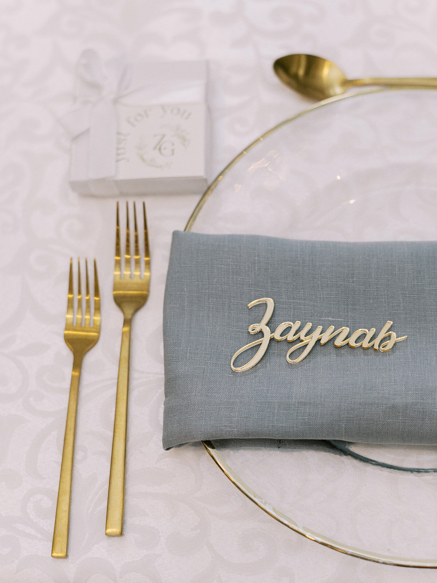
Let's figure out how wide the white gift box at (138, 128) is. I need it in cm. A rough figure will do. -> ~10 cm
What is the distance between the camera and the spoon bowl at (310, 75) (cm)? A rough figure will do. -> ~51 cm
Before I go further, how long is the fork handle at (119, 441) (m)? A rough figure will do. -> ~0.13 m
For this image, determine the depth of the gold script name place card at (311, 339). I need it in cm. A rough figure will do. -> ~39 cm
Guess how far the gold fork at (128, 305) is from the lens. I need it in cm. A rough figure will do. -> ~45 cm
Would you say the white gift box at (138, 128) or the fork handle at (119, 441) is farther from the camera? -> the white gift box
